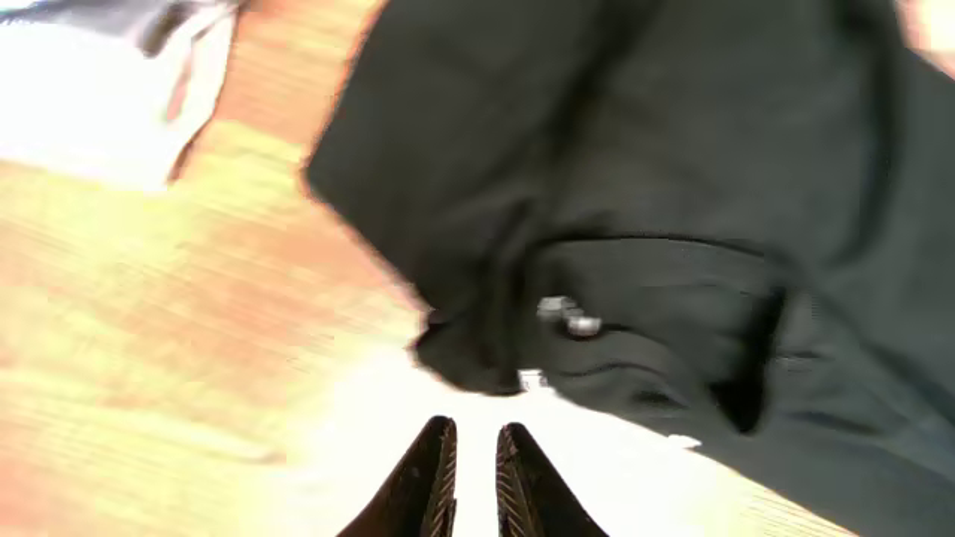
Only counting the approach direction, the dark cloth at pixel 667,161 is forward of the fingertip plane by 0.119 metres.
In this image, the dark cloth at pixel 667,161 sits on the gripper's right.
